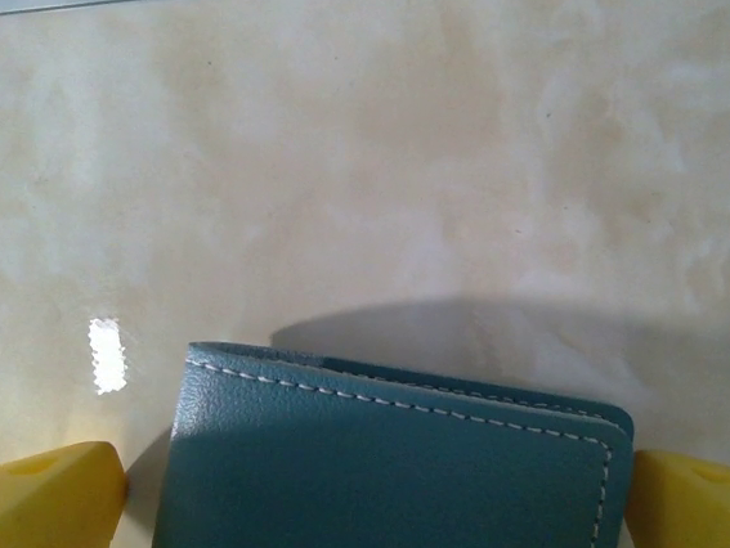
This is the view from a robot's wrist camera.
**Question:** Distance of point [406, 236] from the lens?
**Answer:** 97 millimetres

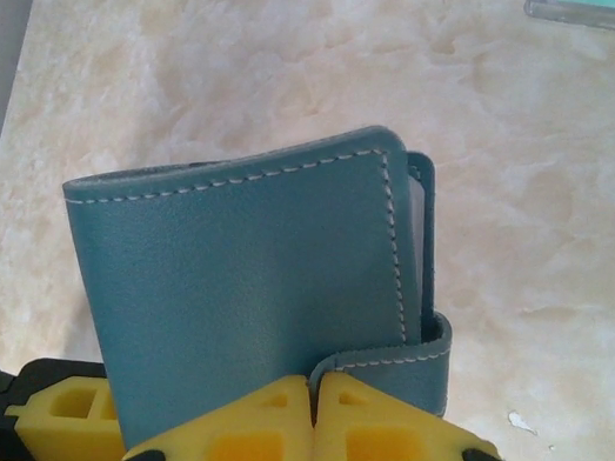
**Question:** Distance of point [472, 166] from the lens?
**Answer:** 225 millimetres

